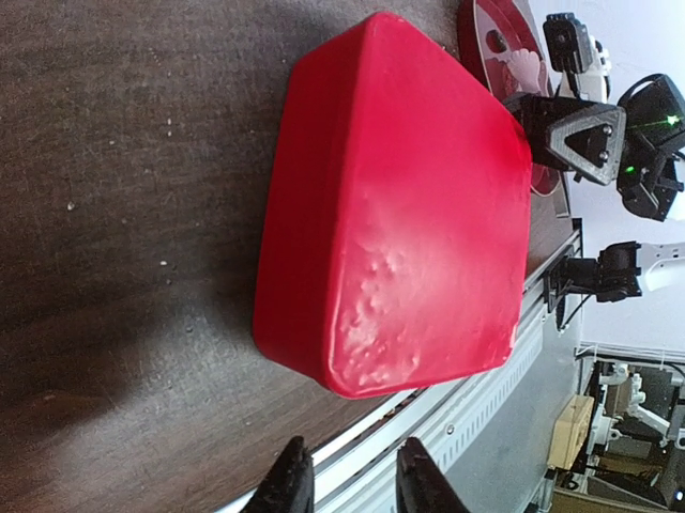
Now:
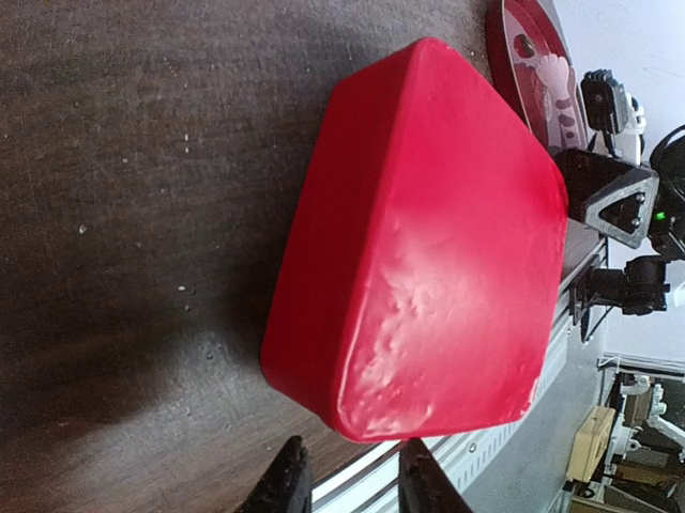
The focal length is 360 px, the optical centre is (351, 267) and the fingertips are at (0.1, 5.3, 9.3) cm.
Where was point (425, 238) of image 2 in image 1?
[393, 204]
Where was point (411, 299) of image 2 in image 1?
[386, 261]
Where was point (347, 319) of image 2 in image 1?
[329, 285]
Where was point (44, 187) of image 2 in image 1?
[35, 166]
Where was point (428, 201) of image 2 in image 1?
[393, 169]
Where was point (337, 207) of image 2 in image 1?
[309, 185]
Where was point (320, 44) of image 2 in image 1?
[296, 37]
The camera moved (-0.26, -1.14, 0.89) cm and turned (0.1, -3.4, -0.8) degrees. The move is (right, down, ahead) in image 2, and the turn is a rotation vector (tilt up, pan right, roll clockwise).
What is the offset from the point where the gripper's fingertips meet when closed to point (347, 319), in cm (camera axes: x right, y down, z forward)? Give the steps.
In image 1: (329, 285)
Lens distortion: small
Without the rotation = (329, 285) rotated by (-0.1, 3.4, 0.8) degrees = (350, 285)
Disparity in y = 285 − 319 = -34 px
Pixels from centre = 285 − 267 = 18 px
Depth = (focal length × move down − pixels from centre × move ahead) / disparity = (360 × (-1.14) − 18 × 0.89) / (-34) = (-410.4 − 16.02) / (-34) = -426.42 / (-34) = 12.5 cm
Right of the camera = (x − centre x) × depth / focal length = (347 − 351) × 12.5 / 360 = -0.1 cm
Down from the camera = (y − centre y) × depth / focal length = (319 − 267) × 12.5 / 360 = 1.8 cm
From the fingertips = (right, down, depth) − fingertips = (-0.1, 1.8, 12.5) − (0.1, 5.3, 9.3) = (-0.2, -3.5, 3.2) cm
Between the fingers? no
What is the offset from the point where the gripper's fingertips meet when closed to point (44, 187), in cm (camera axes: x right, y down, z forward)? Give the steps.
In image 1: (35, 166)
Lens distortion: too large to triangulate
Depth ≈ 10.0 cm
Right of the camera ≈ -11.7 cm
Down from the camera ≈ -3.0 cm
From the fingertips = (right, down, depth) − fingertips = (-11.7, -3.0, 10.0) − (0.1, 5.3, 9.3) = (-11.8, -8.3, 0.7) cm
Between the fingers? no
